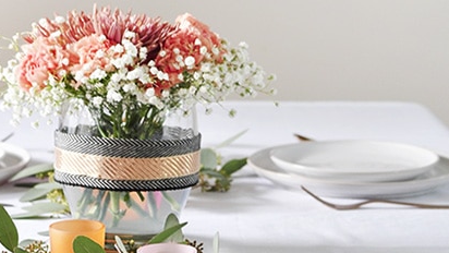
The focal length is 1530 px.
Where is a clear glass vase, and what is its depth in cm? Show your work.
Location: (126, 171)
Opposite edges: (55, 168), (197, 176)
Apparent size = √((197 − 55)² + (176 − 168)²) = 142 px
True size ≈ 15.7 cm
Depth = focal length × true size / apparent size = 1530 × 15.7 / 142 = 169.2 cm
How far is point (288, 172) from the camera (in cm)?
206.9
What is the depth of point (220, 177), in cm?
202.9
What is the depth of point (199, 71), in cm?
163.2
